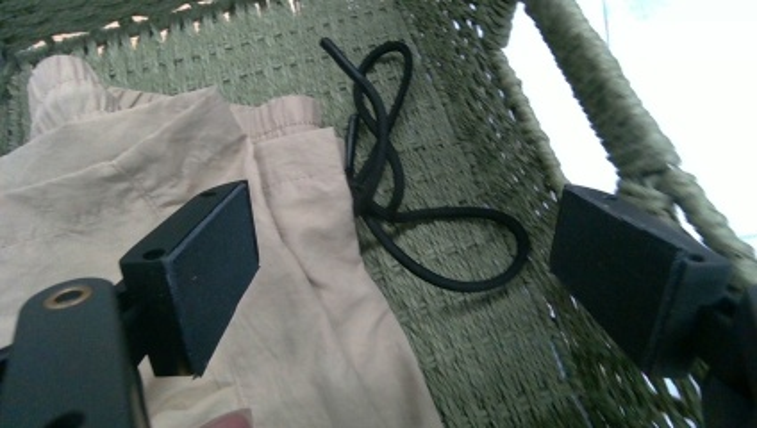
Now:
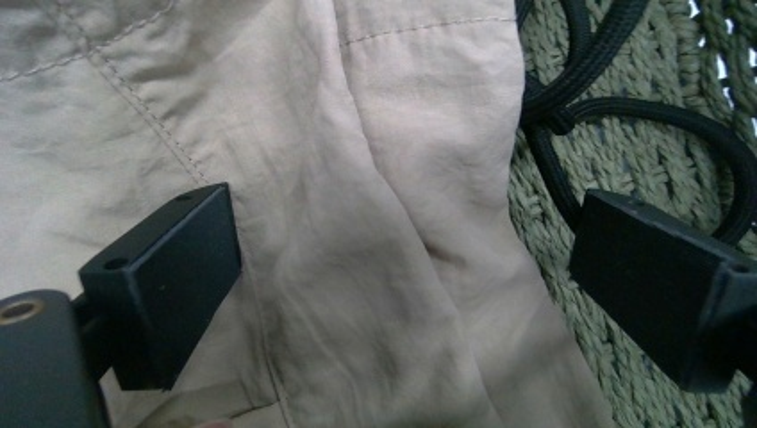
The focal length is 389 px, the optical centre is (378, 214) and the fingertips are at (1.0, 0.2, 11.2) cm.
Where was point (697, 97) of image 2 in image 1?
[484, 195]
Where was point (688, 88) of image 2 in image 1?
[479, 191]
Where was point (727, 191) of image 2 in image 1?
[511, 247]
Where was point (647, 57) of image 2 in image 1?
[454, 177]
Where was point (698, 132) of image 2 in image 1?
[483, 216]
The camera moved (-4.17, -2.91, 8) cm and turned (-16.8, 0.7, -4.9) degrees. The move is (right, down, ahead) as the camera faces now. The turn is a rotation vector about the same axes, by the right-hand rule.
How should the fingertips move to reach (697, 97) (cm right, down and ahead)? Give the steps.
In image 1: (484, 195)
Lens distortion: small
With the camera's turn undone = (484, 195) rotated by (16.8, -0.7, 4.9) degrees = (491, 86)
Shift in x = 491 - 697 = -206 px
Pixels from centre = 491 - 378 = 113 px
Depth = (focal length * move right - pixels from centre * move ahead) / shift = (389 * (-4.17) - 113 * 8) / (-206) = (-1622.13 - 904) / (-206) = -2526.13 / (-206) = 12.3 cm
Right of the camera = (x - centre x) * depth / focal length = (697 - 378) * 12.3 / 389 = 10.1 cm
Down from the camera = (y - centre y) * depth / focal length = (97 - 214) * 12.3 / 389 = -3.7 cm
From the fingertips = (right, down, depth) - fingertips = (10.1, -3.7, 12.3) - (1.0, 0.2, 11.2) = (9.1, -3.9, 1.1) cm
Would closing now pinch that exact spot? no
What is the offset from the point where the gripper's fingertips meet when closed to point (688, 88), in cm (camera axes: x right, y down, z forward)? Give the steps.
In image 1: (479, 191)
Lens distortion: small
With the camera's turn undone = (479, 191) rotated by (16.8, -0.7, 4.9) degrees = (487, 81)
Shift in x = 487 - 688 = -201 px
Pixels from centre = 487 - 378 = 109 px
Depth = (focal length * move right - pixels from centre * move ahead) / shift = (389 * (-4.17) - 109 * 8) / (-201) = (-1622.13 - 872) / (-201) = -2494.13 / (-201) = 12.4 cm
Right of the camera = (x - centre x) * depth / focal length = (688 - 378) * 12.4 / 389 = 9.9 cm
Down from the camera = (y - centre y) * depth / focal length = (88 - 214) * 12.4 / 389 = -4.0 cm
From the fingertips = (right, down, depth) - fingertips = (9.9, -4.0, 12.4) - (1.0, 0.2, 11.2) = (8.9, -4.2, 1.2) cm
Would closing now pinch that exact spot? no
